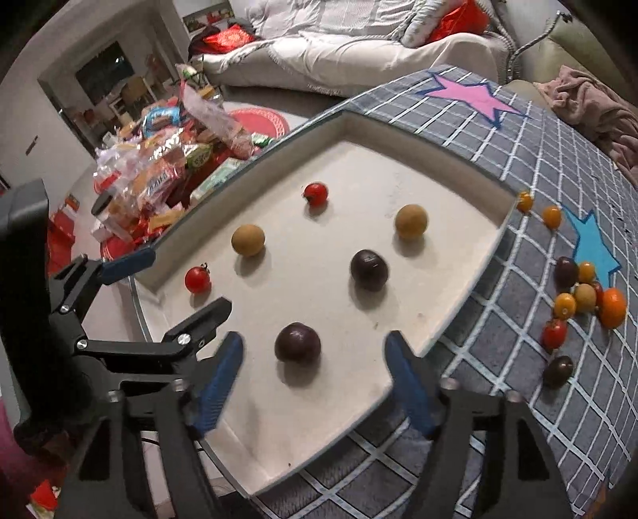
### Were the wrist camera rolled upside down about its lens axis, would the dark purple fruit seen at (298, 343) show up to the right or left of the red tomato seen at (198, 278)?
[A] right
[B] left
[B]

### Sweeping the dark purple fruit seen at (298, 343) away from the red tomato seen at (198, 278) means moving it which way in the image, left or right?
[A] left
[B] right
[B]

